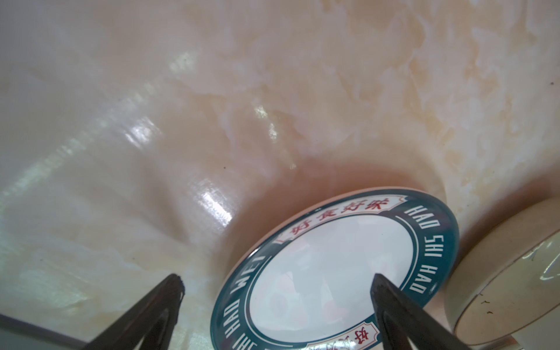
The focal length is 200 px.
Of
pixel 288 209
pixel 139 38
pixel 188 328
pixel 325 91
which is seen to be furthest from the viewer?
pixel 188 328

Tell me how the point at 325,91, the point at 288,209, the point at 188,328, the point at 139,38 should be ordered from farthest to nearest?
the point at 188,328
the point at 288,209
the point at 325,91
the point at 139,38

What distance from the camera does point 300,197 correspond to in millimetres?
113

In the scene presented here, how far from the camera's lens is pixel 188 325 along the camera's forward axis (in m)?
0.141

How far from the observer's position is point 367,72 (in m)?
0.091

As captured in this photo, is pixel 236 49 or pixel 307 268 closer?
pixel 236 49

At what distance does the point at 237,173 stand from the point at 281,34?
0.059m

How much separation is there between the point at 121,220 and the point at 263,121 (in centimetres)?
8.2

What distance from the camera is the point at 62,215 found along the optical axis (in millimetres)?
88

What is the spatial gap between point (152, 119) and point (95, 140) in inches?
0.92

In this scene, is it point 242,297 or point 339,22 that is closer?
point 339,22

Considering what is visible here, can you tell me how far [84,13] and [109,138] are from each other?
1.55 inches

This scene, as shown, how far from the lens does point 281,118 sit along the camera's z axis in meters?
0.091

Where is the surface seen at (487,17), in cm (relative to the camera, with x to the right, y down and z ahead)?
(10.1, -6.8, 9.2)

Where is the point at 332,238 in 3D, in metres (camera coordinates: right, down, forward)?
(0.036, 0.040, 0.124)

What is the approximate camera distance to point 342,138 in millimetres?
102

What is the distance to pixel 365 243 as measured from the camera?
0.135 metres

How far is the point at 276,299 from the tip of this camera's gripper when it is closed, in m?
0.056

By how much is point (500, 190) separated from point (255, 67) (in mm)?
206

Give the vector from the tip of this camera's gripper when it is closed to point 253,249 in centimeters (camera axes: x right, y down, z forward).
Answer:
(-1.1, -1.4, 0.5)

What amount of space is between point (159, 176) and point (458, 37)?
0.154 metres

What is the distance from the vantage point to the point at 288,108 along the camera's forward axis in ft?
0.294

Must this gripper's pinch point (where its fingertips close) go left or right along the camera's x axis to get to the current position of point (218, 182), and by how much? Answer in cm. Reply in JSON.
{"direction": "left", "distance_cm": 2.8}

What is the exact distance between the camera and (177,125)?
0.082 meters

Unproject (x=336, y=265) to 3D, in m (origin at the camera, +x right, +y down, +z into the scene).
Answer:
(0.043, 0.063, 0.140)

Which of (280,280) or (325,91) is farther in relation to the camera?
(280,280)

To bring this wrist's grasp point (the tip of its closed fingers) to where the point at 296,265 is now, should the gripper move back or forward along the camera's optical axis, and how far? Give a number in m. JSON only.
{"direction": "forward", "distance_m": 0.034}
